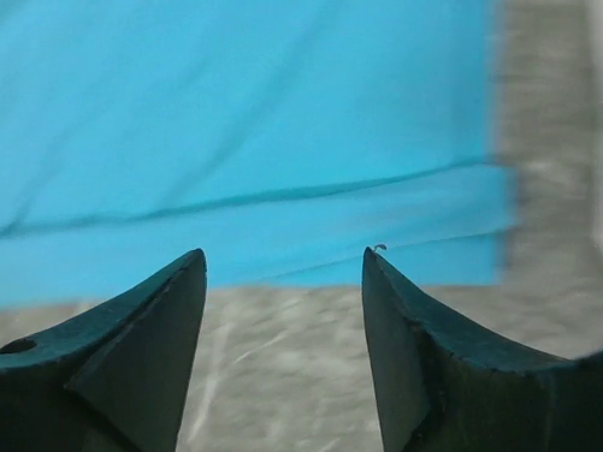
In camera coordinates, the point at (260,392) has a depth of 12.5 in.
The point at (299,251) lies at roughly 11.2 in from the camera.
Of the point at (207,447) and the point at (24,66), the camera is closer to the point at (24,66).
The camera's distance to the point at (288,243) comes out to 11.2 in.
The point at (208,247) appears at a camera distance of 11.7 in.
